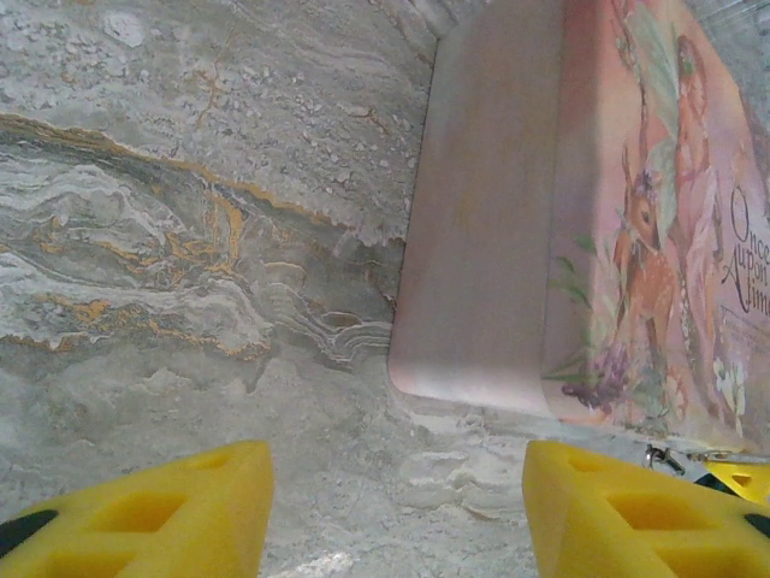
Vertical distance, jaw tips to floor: 0.077 m
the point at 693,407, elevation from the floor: 0.086 m
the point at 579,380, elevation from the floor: 0.084 m
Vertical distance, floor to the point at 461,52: 0.023 m
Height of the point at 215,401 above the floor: 0.000 m
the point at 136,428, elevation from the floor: 0.000 m
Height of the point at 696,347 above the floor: 0.086 m
